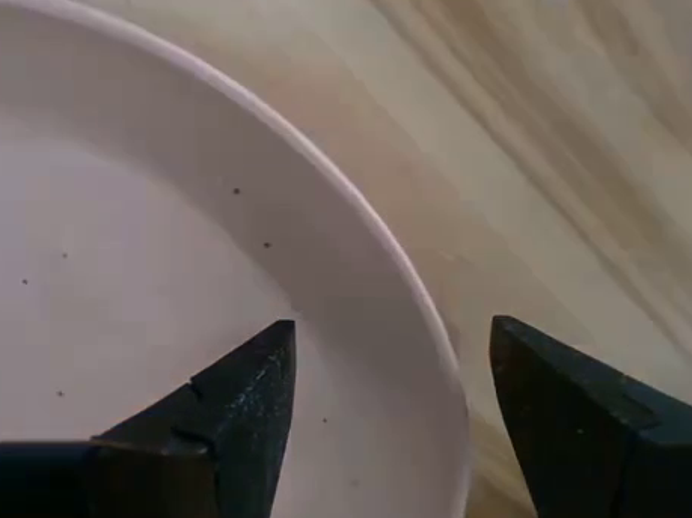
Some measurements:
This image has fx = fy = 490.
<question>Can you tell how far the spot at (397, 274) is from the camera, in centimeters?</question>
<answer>Its depth is about 10.7 cm.</answer>
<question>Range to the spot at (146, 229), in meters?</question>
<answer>About 0.115 m.</answer>
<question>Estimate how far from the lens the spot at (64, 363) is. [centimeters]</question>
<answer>It's roughly 12.7 cm from the lens.</answer>
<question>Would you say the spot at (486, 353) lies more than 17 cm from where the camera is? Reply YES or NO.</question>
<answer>NO</answer>
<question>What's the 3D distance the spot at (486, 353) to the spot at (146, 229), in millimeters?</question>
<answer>Looks like 87 mm.</answer>
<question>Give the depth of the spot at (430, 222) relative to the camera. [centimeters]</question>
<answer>Looks like 11.1 cm.</answer>
